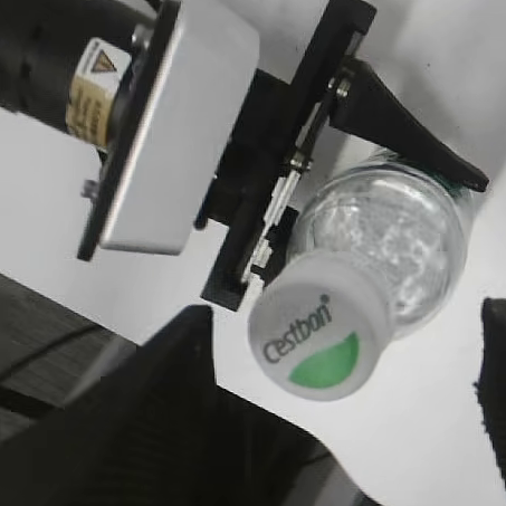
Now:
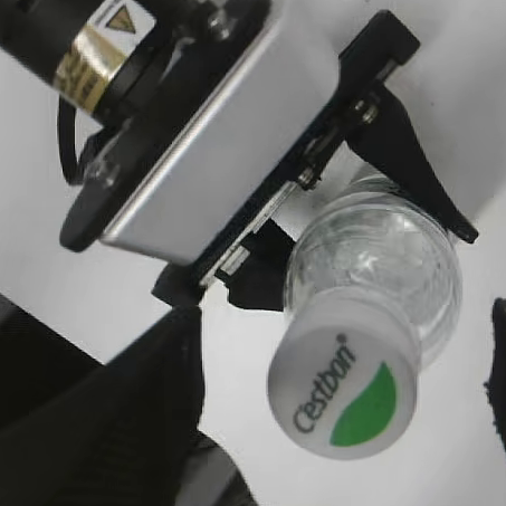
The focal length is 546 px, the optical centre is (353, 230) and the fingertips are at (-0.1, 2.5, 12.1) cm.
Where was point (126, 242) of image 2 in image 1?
[119, 243]
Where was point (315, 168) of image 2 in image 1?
[305, 151]
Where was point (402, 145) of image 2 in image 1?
[378, 109]
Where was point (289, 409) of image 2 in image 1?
[262, 341]
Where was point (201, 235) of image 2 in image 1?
[178, 222]
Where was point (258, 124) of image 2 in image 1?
[195, 113]
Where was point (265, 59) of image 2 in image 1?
[178, 56]
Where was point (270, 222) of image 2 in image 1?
[290, 212]
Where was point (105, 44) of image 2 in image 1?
[95, 86]
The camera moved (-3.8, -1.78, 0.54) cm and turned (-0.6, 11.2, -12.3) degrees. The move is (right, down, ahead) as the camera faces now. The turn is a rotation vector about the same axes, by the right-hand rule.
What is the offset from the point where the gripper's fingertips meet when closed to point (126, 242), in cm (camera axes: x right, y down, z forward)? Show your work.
Match in image 1: (119, 243)
Lens distortion: small
Without the rotation = (119, 243) rotated by (0.6, -11.2, 12.3) degrees = (-16, 170)
Disparity in x = -16 − 126 = -142 px
Pixels from centre = -16 − 353 = -369 px
Depth = (focal length × move right − pixels from centre × move ahead) ÷ disparity = (546 × (-3.8) − (-369) × 0.54) ÷ (-142) = (-2074.8 − (-199.26)) ÷ (-142) = -1875.54 ÷ (-142) = 13.2 cm
Right of the camera = (x − centre x) × depth ÷ focal length = (126 − 353) × 13.2 ÷ 546 = -5.5 cm
Down from the camera = (y − centre y) × depth ÷ focal length = (242 − 230) × 13.2 ÷ 546 = 0.3 cm
Offset = (right, down, depth) − fingertips = (-5.5, 0.3, 13.2) − (-0.1, 2.5, 12.1) = (-5.4, -2.2, 1.1) cm
Would closing now pinch that exact spot? no
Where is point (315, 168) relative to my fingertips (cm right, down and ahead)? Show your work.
Match in image 1: (305, 151)
Lens distortion: small
Without the rotation = (305, 151) rotated by (0.6, -11.2, 12.3) degrees = (214, 122)
Disparity in x = 214 − 315 = -101 px
Pixels from centre = 214 − 353 = -139 px
Depth = (focal length × move right − pixels from centre × move ahead) ÷ disparity = (546 × (-3.8) − (-139) × 0.54) ÷ (-101) = (-2074.8 − (-75.06)) ÷ (-101) = -1999.74 ÷ (-101) = 19.8 cm
Right of the camera = (x − centre x) × depth ÷ focal length = (315 − 353) × 19.8 ÷ 546 = -1.4 cm
Down from the camera = (y − centre y) × depth ÷ focal length = (168 − 230) × 19.8 ÷ 546 = -2.2 cm
Offset = (right, down, depth) − fingertips = (-1.4, -2.2, 19.8) − (-0.1, 2.5, 12.1) = (-1.3, -4.7, 7.7) cm
Would closing now pinch that exact spot? no
